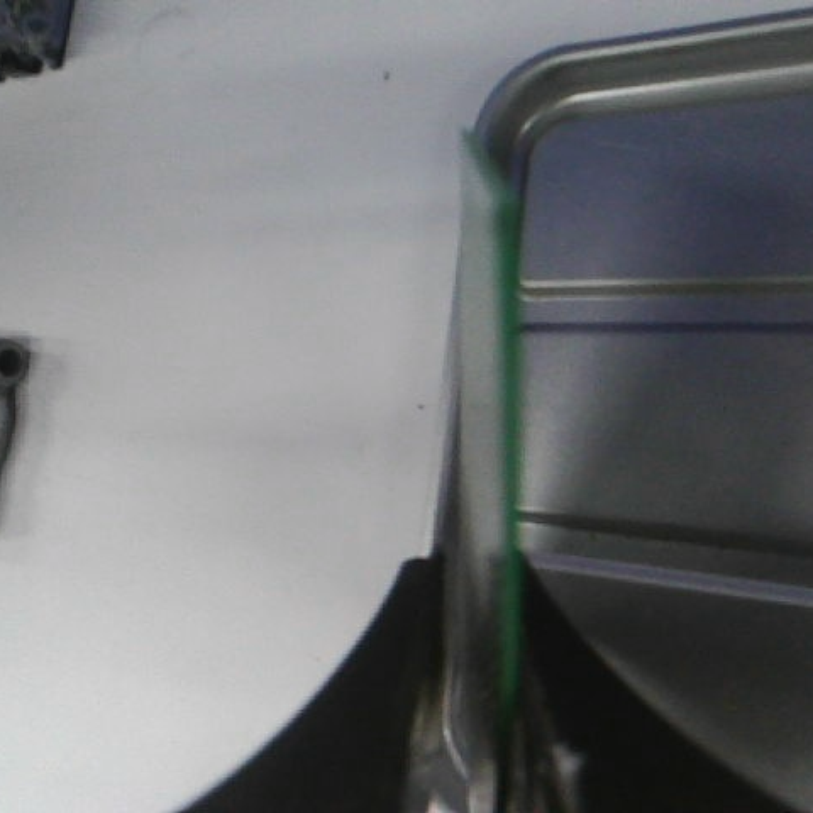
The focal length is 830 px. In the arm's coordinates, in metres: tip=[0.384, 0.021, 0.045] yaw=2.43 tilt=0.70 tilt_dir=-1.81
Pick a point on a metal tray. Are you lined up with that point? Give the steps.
Metal tray: at (759, 232)
Going straight down, the gripper lands at: (549, 611)
Offset right in the image ≈ 0.044 m
Offset up in the image ≈ 0.066 m
Image right, in the arm's axes = (cos(yaw), sin(yaw)) = (cos(2.43), sin(2.43)) = (-0.757, 0.653)
Image up, in the arm's axes = (-sin(yaw), cos(yaw)) = (-0.653, -0.757)
Move = offset right × image right + offset up × image up = 0.044 × (-0.757, 0.653) + 0.066 × (-0.653, -0.757) = (-0.076, -0.021) m
Goal = tip + move = (0.384, 0.021) + (-0.076, -0.021) = (0.308, 0.000) m
Distance to move = √((-0.076)² + (-0.021)²) = 0.079 m
Lined up (within 0.02 m)? 0.079 ≥ 0.02, so no
